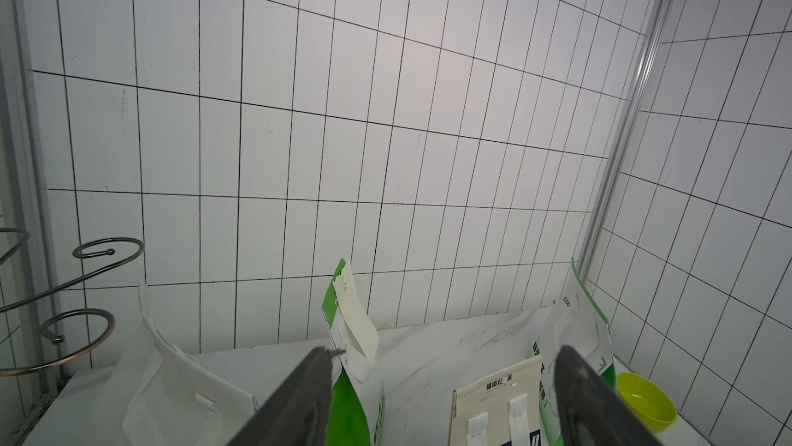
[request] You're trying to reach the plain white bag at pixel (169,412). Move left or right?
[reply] Left.
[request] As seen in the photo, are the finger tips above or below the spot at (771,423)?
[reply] Above.
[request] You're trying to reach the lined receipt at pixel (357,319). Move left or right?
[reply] Left.
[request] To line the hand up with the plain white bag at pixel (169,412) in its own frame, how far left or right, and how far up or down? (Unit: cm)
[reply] Left: 27.2 centimeters, down: 24.9 centimeters.
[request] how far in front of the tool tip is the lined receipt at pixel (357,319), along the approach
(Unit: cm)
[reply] 26.8 centimeters.
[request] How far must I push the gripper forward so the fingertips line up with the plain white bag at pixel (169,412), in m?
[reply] 0.123 meters.
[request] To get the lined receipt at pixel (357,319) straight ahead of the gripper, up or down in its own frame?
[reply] Down.
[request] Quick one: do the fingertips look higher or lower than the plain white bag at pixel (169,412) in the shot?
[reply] Higher.
